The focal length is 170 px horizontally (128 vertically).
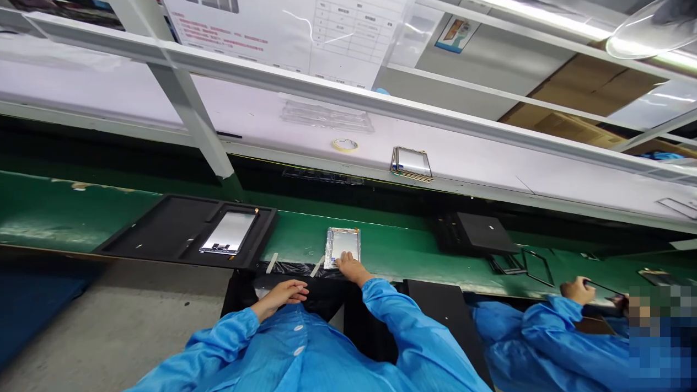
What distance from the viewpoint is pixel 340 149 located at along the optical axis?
55.9 centimetres

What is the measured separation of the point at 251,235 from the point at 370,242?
53.7cm

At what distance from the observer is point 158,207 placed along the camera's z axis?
2.157 feet

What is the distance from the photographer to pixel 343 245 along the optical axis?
75.5 centimetres

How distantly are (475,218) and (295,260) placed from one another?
0.879 m

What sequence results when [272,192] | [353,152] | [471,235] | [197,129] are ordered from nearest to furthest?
[197,129] → [353,152] → [471,235] → [272,192]

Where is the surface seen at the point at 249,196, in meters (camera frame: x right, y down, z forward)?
(-0.531, 0.004, 0.890)

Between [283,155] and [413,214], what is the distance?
0.977 m

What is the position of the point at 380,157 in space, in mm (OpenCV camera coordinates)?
(107, -170, 579)

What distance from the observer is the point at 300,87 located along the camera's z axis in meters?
0.265

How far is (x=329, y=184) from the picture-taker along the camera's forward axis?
106.0 cm

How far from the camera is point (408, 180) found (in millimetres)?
575

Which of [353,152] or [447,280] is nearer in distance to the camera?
[353,152]

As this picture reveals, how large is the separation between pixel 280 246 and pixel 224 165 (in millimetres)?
487

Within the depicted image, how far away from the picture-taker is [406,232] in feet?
3.131

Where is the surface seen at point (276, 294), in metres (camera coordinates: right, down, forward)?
(-0.185, 0.335, 0.440)

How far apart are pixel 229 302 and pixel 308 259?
39.1 cm

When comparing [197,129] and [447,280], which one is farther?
[447,280]

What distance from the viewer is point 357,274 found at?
1.857ft

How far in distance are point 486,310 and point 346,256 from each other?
2.818ft

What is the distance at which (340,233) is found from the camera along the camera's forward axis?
78.6cm

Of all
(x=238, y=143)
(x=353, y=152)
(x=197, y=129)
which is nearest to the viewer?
(x=197, y=129)
